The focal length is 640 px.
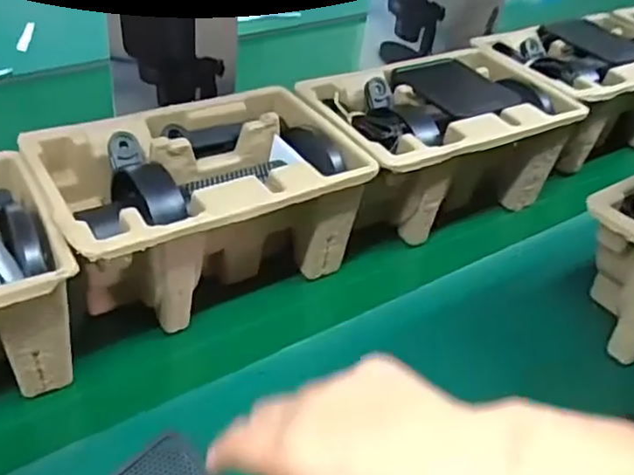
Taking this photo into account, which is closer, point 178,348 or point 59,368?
point 59,368

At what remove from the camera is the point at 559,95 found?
1.982 ft

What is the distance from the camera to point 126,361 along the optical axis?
460 mm

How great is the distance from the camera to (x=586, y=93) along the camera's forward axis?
63.0 cm

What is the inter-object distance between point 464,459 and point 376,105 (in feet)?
1.28

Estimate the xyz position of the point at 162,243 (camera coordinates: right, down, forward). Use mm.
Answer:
(-97, 4, 400)

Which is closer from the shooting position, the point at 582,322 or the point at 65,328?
the point at 65,328

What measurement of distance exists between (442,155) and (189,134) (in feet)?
0.65

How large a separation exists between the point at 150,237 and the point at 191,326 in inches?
4.55

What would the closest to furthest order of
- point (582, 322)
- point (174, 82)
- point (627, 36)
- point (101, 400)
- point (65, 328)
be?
point (65, 328), point (101, 400), point (582, 322), point (174, 82), point (627, 36)

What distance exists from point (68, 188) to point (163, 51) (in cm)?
17.5

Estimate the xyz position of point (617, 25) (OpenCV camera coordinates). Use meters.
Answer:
(0.353, -0.249, 0.775)

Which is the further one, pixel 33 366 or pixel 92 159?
pixel 92 159

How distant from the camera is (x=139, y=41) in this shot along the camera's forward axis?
565mm

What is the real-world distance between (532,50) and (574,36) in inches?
3.22

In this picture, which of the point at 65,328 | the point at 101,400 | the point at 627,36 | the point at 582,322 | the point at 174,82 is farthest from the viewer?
the point at 627,36

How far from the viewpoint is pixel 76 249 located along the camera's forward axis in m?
0.37

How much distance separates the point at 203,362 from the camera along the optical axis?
18.74 inches

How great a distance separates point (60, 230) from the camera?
1.242 ft

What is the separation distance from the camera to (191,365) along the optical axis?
472mm

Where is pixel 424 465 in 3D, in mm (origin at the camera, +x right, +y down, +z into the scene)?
(41, 88, 249)

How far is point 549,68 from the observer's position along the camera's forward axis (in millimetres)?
648

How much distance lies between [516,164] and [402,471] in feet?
1.37
